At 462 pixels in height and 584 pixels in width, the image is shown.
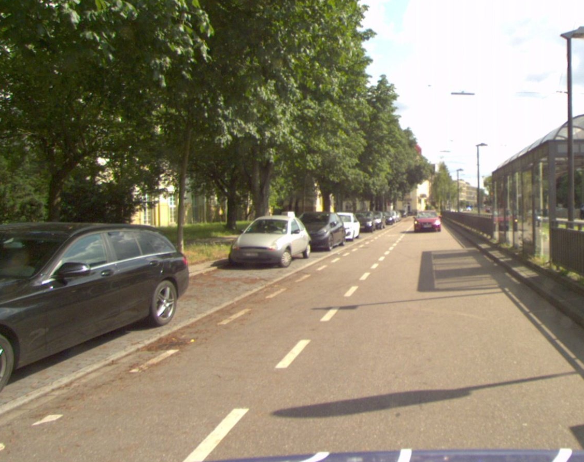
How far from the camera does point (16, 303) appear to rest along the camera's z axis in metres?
5.23

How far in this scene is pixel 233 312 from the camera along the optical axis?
8921mm

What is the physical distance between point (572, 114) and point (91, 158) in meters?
17.2

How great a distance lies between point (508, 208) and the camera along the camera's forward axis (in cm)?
1352

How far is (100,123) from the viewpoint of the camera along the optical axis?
726 inches

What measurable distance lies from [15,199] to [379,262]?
2152cm

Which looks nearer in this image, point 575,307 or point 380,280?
point 575,307

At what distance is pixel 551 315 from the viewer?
6.38 metres

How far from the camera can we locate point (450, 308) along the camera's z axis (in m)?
7.52

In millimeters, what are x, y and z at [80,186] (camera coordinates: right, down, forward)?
(-11428, -2572, 30768)

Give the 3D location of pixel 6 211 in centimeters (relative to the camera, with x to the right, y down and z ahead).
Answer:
(-1401, -107, 2872)

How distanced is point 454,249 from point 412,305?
408 inches

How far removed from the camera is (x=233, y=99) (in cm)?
1154

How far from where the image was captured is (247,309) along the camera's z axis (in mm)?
9042

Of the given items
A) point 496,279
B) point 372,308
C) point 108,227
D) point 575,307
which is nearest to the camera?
point 575,307

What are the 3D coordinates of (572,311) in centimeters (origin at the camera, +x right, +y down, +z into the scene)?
(400, 117, 604)

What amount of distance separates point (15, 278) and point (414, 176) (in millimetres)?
62642

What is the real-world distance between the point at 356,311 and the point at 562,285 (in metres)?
3.62

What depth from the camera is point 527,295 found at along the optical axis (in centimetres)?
794

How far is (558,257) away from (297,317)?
16.1 ft

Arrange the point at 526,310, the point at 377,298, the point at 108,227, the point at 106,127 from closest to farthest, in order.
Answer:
the point at 526,310, the point at 377,298, the point at 106,127, the point at 108,227

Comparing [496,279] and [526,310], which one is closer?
[526,310]

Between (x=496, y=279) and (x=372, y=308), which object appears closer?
(x=372, y=308)
